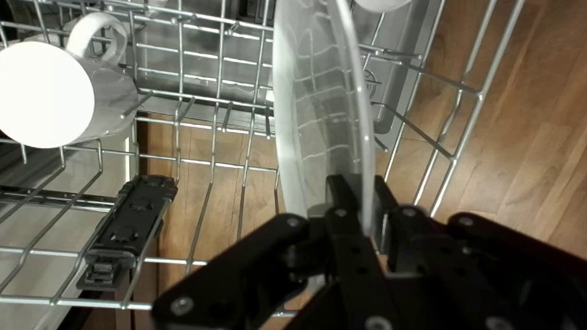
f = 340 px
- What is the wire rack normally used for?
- It holds dishes while they are washed.
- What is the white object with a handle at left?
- Mug
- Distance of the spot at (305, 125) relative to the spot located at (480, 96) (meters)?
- Roughly 0.130 m.
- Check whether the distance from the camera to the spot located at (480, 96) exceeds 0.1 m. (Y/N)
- Y.
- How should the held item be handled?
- Grip it gently but firmly
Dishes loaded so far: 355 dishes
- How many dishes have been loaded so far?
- 355 dishes
